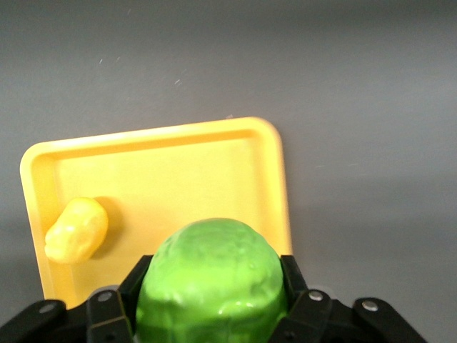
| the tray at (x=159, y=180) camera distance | 37.0 centimetres |
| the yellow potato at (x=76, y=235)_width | 8.1 centimetres |
